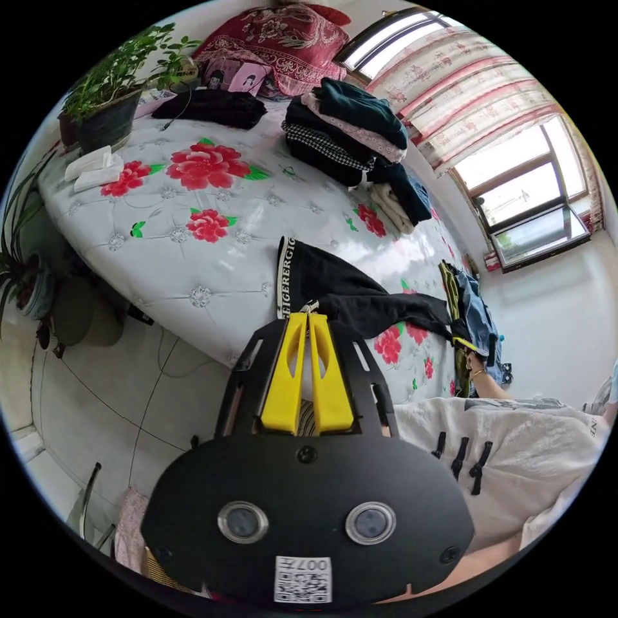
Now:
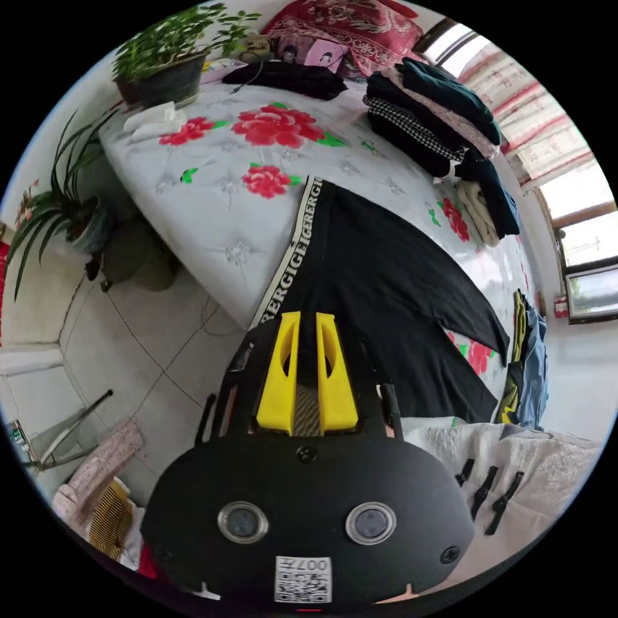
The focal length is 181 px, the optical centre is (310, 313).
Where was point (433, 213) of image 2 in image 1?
[350, 221]
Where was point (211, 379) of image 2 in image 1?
[188, 422]
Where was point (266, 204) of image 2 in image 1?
[213, 248]
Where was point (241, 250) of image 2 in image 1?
[203, 294]
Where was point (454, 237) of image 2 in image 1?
[372, 236]
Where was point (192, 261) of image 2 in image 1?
[161, 311]
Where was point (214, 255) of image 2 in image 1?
[181, 302]
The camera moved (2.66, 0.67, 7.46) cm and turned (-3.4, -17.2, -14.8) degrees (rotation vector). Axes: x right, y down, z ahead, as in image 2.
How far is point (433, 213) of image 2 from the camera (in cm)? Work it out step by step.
In image 1: (350, 221)
Lens distortion: too large to triangulate
Depth ≈ 44.7 cm
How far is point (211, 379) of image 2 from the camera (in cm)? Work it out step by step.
In image 1: (188, 422)
Lens distortion: too large to triangulate
Depth ≈ 113.8 cm
